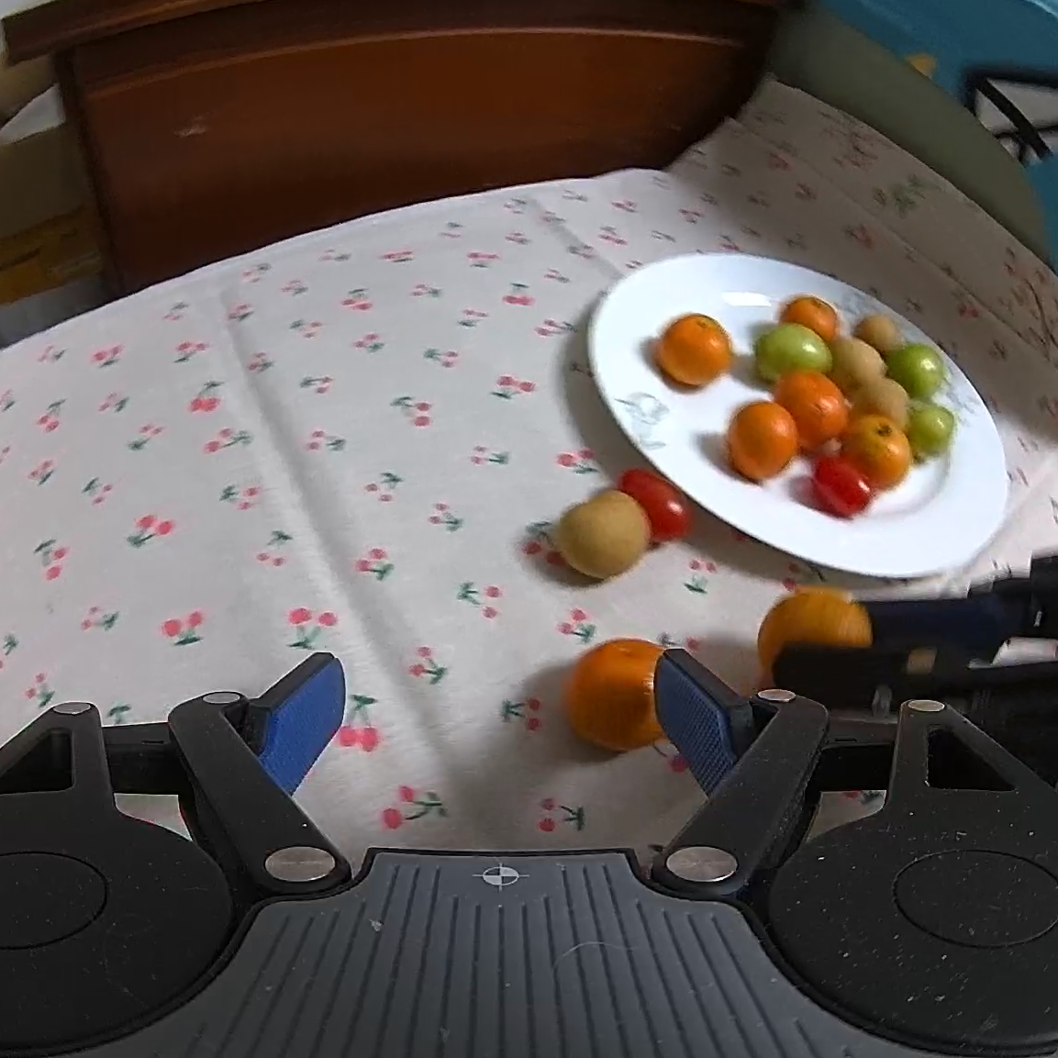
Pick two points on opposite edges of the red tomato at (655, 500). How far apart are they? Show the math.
Physical span ~ 2.9 cm
Opposite edges: (635, 469), (680, 539)
Apparent span = sqrt((680 - 635)**2 + (539 - 469)**2) = 83 px
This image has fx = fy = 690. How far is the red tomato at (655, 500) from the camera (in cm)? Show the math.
Distance from the camera = focal length * physical span / apparent span = 690 * 2.9 / 83 = 24.1 cm
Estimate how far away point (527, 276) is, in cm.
33.4
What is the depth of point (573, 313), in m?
0.317
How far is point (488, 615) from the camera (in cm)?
21.3
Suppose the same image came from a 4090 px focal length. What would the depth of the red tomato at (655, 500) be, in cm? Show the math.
Distance from the camera = focal length * physical span / apparent span = 4090 * 2.9 / 83 = 142.9 cm
